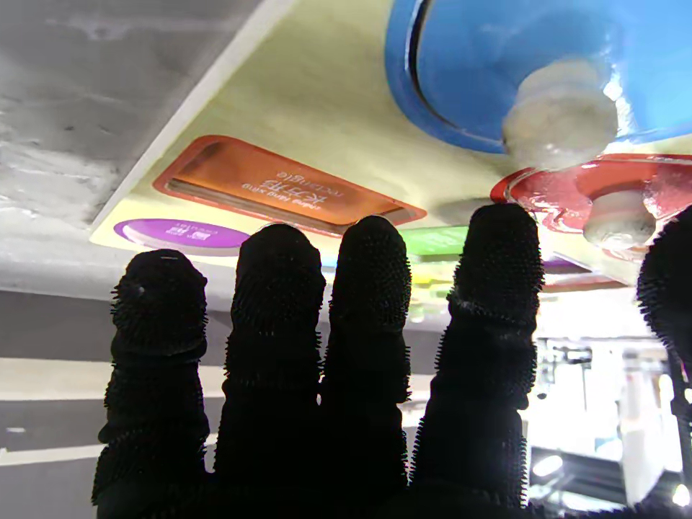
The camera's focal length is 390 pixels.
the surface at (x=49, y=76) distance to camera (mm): 61
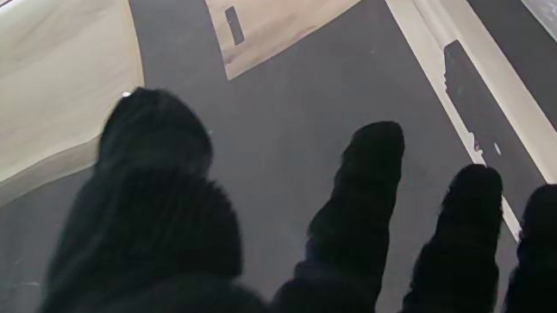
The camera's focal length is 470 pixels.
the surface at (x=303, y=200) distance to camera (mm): 609
